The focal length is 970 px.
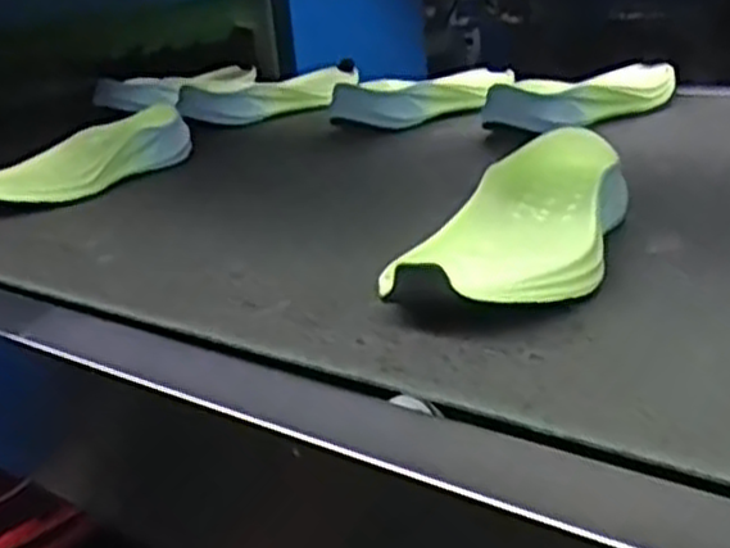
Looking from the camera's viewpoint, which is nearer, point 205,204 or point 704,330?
point 704,330

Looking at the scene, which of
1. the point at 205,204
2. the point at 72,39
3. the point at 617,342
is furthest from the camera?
the point at 72,39

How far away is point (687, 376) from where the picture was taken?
40.2 cm

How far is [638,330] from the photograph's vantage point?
45.3 cm

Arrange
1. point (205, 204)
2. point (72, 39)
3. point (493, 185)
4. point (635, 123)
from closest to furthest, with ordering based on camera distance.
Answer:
point (493, 185) → point (205, 204) → point (635, 123) → point (72, 39)

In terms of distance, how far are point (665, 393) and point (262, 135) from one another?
2.331 feet

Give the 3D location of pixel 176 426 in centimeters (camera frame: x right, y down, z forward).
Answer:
(-22.3, 18.1, 115.0)

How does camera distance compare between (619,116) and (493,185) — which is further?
(619,116)

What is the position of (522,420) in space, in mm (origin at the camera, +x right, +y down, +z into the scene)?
(62, 58, 382)

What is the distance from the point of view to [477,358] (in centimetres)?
44.0

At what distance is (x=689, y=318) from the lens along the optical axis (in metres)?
0.462

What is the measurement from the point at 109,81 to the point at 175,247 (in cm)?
67.0

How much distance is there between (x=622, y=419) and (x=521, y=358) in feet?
0.227

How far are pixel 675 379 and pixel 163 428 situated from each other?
2.765 ft

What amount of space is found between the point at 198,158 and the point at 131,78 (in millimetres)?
473

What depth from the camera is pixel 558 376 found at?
0.417 m

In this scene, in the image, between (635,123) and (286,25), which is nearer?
(635,123)

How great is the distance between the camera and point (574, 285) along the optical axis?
480mm

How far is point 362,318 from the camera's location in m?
0.504

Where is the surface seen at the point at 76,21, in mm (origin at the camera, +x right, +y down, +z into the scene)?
(-335, -293, 1125)

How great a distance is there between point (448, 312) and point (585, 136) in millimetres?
225

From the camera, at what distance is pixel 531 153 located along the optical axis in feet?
2.064

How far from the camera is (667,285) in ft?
1.676
